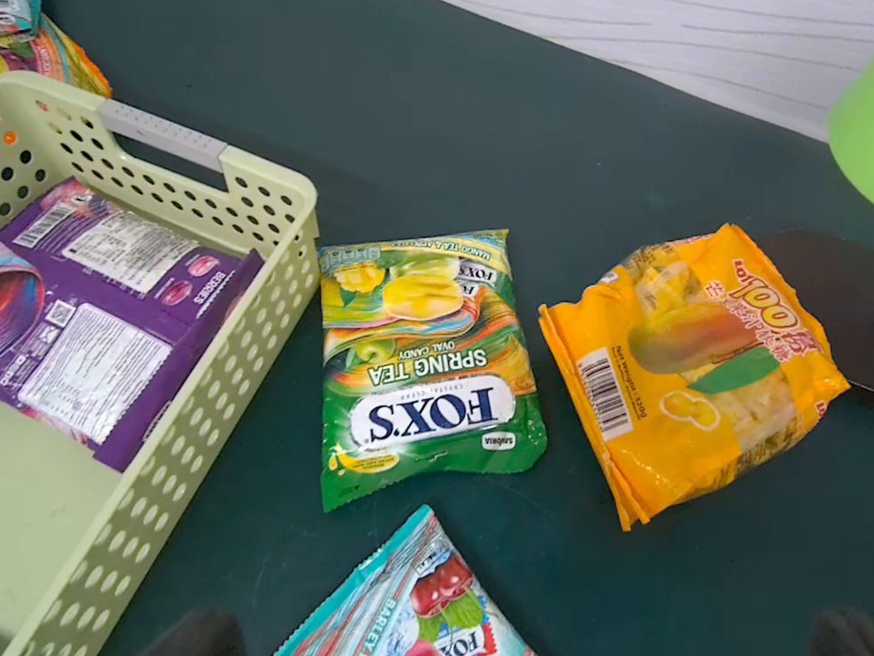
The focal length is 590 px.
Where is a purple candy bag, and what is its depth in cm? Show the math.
Pixel: (76, 317)
Endpoints: (14, 406), (118, 206)
Span in the image = √((118 - 14)² + (406 - 206)²) = 225 px
Real span ≈ 12.9 cm
Distance from the camera = focal length × real span / span in the image = 590 × 12.9 / 225 = 33.8 cm
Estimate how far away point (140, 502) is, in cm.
27.5
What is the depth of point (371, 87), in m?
0.525
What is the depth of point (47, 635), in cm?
24.0
